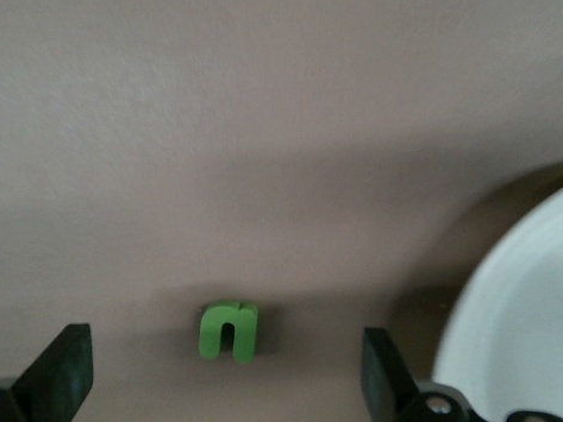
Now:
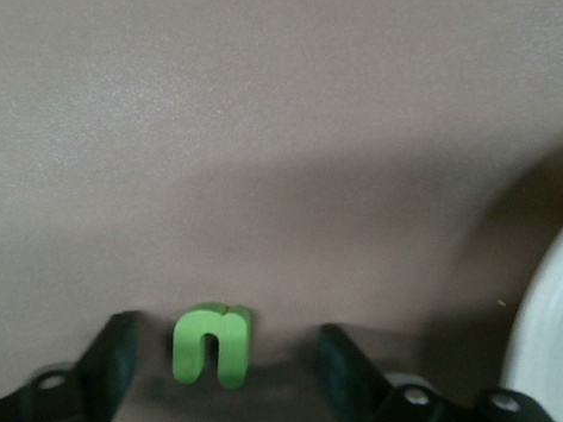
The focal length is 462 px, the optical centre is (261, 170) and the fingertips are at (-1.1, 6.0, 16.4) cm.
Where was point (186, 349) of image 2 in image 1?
[209, 334]
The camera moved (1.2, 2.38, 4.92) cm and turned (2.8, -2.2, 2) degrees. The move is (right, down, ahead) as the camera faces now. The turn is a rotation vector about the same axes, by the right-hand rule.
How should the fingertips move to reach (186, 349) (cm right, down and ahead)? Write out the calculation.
In image 1: (209, 334)
Lens distortion: small
With the camera's turn undone = (209, 334) rotated by (-2.8, 2.2, -2) degrees = (232, 361)
Parallax in x = 232 - 186 = 46 px
Pixels from centre = 232 - 261 = -29 px
Depth = (focal length * move right - pixels from centre * move ahead) / parallax = (462 * 1.2 - (-29) * 4.92) / 46 = (554.4 - (-142.68)) / 46 = 697.08 / 46 = 15.2 cm
Right of the camera = (x - centre x) * depth / focal length = (186 - 261) * 15.2 / 462 = -2.5 cm
Down from the camera = (y - centre y) * depth / focal length = (349 - 170) * 15.2 / 462 = 5.9 cm
From the fingertips = (right, down, depth) - fingertips = (-2.5, 5.9, 15.2) - (-1.1, 6.0, 16.4) = (-1.4, -0.1, -1.2) cm
Would the fingertips close on that exact spot? yes
